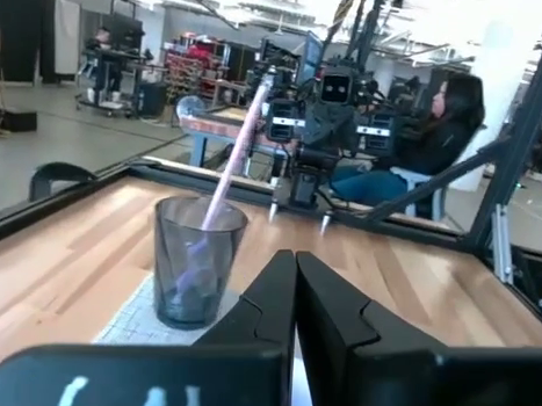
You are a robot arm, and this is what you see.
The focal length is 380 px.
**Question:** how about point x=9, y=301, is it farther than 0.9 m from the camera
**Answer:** No

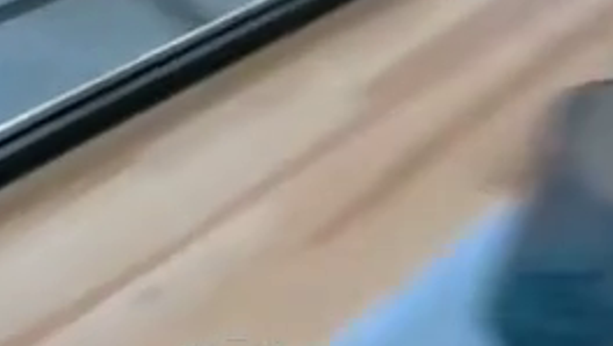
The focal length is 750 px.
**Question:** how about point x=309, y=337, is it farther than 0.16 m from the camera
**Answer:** Yes

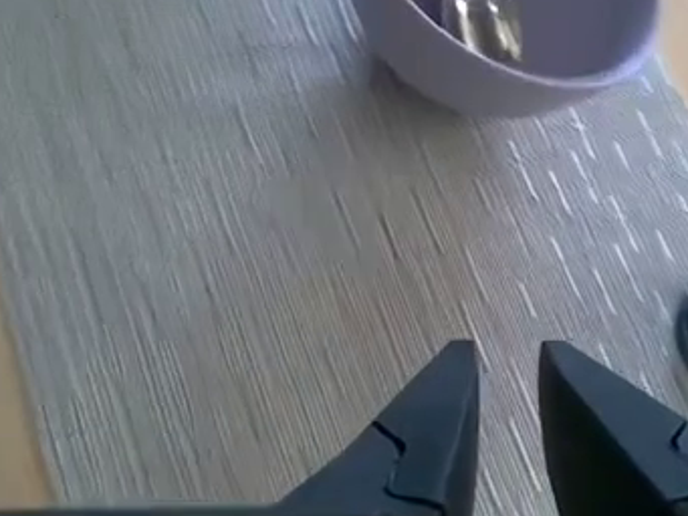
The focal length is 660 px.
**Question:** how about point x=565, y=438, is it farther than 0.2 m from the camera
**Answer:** No

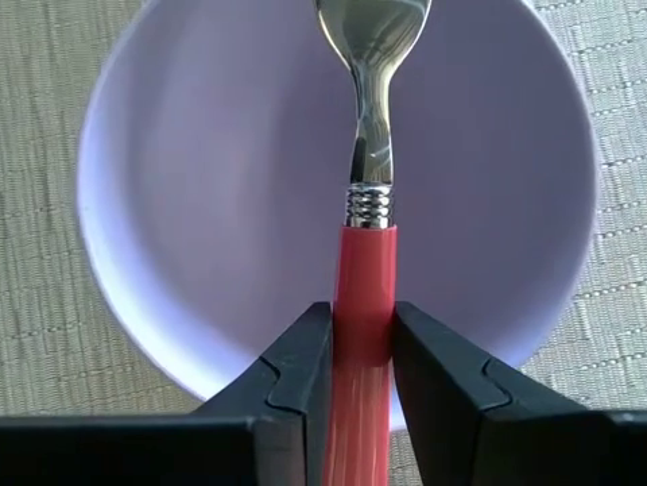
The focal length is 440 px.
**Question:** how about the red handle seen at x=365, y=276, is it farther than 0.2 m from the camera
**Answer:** No

